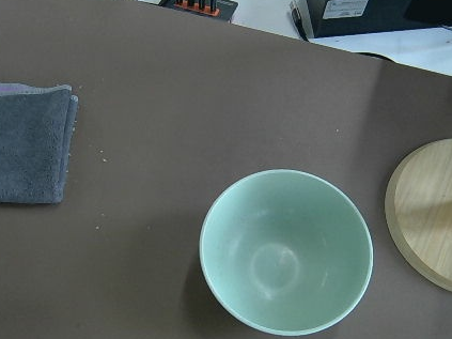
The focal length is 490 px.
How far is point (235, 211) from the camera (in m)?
0.415
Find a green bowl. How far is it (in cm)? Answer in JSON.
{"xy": [285, 245], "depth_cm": 43.2}
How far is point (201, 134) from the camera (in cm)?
48.4
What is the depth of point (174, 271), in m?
0.437
